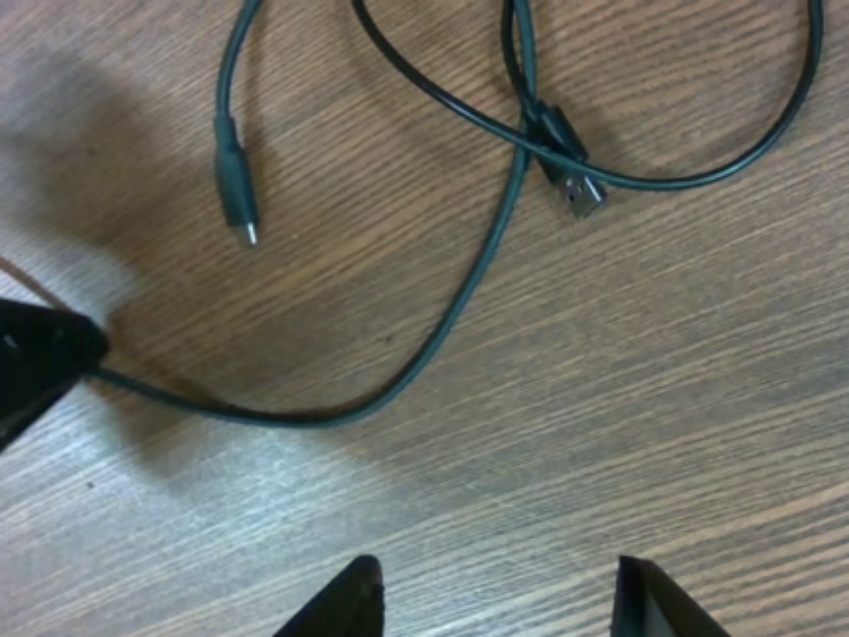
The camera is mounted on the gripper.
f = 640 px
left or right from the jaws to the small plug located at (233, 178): Left
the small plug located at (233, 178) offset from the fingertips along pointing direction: 14 centimeters
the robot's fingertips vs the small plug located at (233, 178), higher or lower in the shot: Lower
